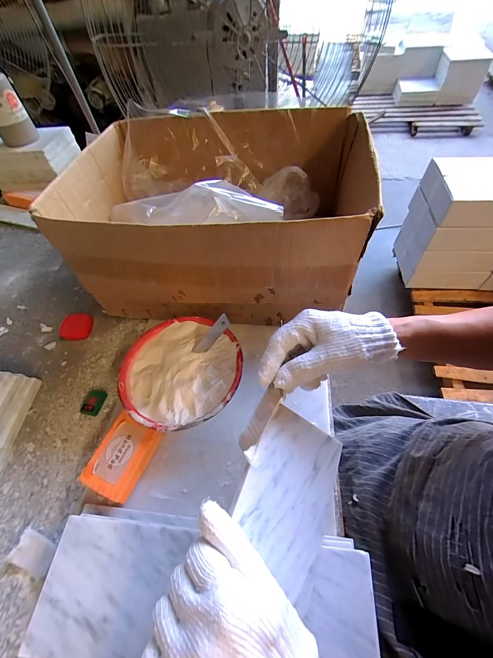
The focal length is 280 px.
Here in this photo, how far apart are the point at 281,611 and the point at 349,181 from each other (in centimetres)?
56.8

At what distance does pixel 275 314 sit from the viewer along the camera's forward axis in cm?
44.0

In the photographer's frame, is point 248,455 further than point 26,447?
No

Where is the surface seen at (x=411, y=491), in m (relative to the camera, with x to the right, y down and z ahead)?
(0.195, 0.193, 0.329)

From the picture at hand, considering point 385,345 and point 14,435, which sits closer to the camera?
point 385,345

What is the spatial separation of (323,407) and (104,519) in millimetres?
292

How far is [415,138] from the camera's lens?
6.456 feet

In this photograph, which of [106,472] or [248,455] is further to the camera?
[106,472]

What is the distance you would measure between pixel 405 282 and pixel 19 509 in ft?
4.958

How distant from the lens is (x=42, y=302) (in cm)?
55.9

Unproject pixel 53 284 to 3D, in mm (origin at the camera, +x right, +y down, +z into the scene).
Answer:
(-410, -95, 590)

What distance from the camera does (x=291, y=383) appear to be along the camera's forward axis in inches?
10.68

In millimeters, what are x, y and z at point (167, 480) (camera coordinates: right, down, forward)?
(-99, 190, 350)

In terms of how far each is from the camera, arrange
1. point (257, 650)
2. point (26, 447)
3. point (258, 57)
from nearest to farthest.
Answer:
1. point (257, 650)
2. point (26, 447)
3. point (258, 57)

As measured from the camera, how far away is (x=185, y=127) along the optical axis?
50.5 cm

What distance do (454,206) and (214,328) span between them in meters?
1.065

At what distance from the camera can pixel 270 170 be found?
0.542m

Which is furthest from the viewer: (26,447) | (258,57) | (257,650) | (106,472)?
(258,57)

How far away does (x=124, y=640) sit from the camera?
24.4 cm

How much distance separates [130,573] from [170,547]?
4.1 centimetres

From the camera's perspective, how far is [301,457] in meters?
0.283

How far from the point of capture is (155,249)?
1.100ft

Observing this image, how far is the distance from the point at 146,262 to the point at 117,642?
1.246 ft
